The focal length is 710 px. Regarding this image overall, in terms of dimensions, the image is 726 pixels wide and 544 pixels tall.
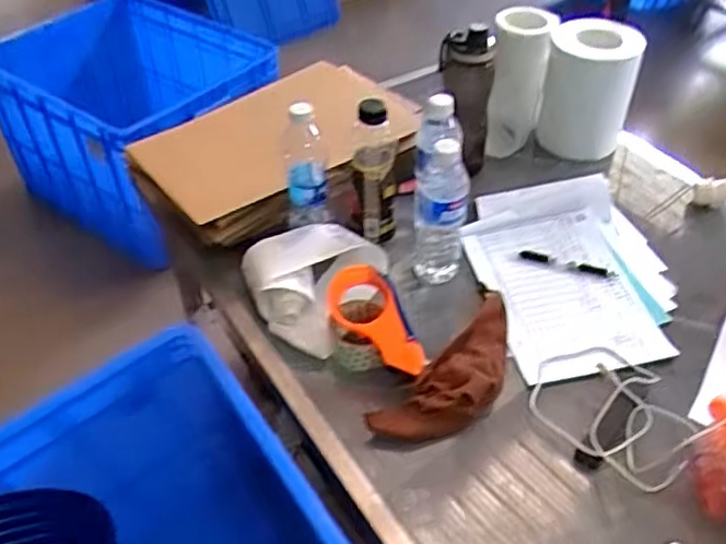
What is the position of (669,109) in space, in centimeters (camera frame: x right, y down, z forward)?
(111.7, -59.1, 260.3)

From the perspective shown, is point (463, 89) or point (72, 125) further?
point (72, 125)

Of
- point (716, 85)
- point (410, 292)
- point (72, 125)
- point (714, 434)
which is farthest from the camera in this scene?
point (716, 85)

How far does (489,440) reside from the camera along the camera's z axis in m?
0.814

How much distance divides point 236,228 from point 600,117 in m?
0.631

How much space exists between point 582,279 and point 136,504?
739 millimetres

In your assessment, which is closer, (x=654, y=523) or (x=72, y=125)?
(x=654, y=523)

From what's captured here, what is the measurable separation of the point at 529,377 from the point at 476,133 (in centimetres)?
42.8

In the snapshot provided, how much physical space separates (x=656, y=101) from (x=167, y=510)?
2241 mm

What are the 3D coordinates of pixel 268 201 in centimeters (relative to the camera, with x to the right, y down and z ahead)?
(-13.5, -10.1, 102.4)

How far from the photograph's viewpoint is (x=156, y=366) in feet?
3.064

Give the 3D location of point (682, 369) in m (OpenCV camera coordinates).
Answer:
(0.395, 0.121, 0.884)

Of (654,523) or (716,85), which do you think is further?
(716,85)

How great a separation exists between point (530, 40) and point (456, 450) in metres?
0.662

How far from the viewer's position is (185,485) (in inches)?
43.30

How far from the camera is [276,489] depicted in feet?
3.708

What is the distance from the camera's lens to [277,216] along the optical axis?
1.053 meters

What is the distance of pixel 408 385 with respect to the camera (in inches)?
34.36

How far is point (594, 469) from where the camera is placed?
0.794 metres

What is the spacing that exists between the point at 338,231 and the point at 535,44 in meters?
0.440

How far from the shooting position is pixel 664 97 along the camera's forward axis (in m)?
2.580

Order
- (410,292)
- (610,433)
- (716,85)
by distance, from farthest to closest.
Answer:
(716,85) → (410,292) → (610,433)

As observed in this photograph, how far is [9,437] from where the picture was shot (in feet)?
2.836
